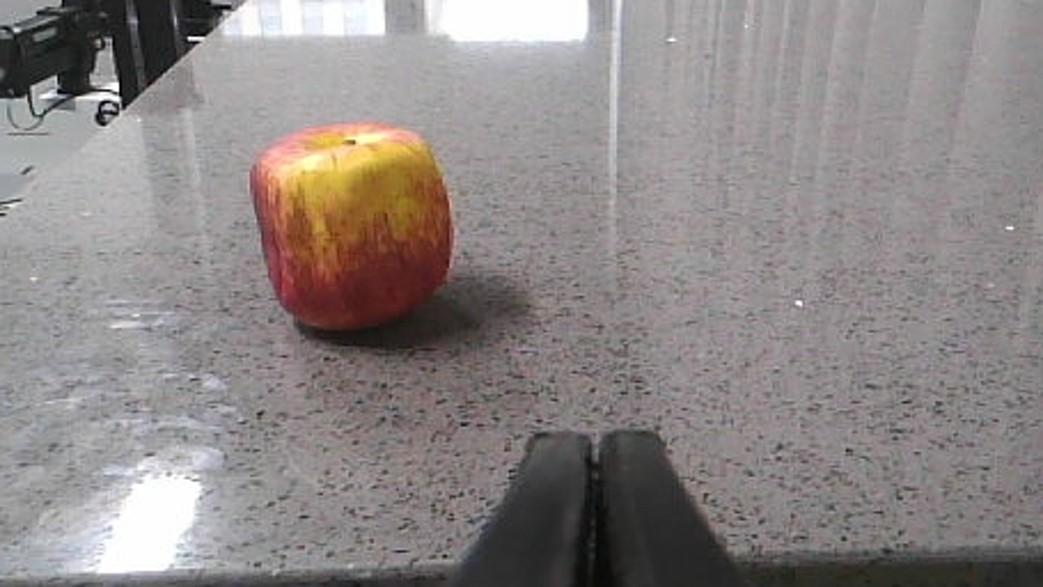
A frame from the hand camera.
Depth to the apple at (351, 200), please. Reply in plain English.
15 inches or so.
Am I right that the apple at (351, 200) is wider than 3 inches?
No
